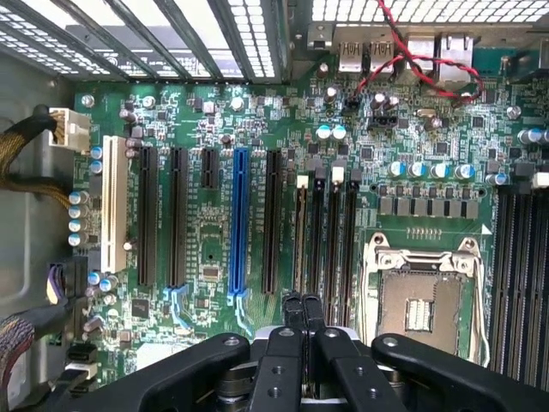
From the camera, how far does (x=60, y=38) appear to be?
161mm

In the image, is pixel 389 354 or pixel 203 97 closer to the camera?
pixel 389 354

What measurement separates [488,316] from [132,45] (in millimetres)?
258

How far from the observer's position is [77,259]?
21.8 cm

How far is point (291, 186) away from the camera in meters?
0.215

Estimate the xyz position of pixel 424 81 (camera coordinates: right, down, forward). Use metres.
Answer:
(0.087, -0.075, 0.194)

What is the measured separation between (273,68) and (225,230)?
0.103 meters

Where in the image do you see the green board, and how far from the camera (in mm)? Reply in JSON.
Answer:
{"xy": [257, 129], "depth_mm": 216}

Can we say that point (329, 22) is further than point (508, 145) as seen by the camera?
No

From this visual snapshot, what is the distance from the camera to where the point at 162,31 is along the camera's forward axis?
15.2cm

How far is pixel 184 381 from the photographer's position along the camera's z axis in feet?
0.291

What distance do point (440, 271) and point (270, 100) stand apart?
0.494ft

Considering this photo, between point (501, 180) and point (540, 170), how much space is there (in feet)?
0.086

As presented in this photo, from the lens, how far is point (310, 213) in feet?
0.698

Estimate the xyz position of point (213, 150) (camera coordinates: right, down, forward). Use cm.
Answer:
(-3.8, -3.7, 21.0)

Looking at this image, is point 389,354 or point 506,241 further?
point 506,241

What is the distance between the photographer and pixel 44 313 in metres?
0.164

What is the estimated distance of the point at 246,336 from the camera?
0.727 feet
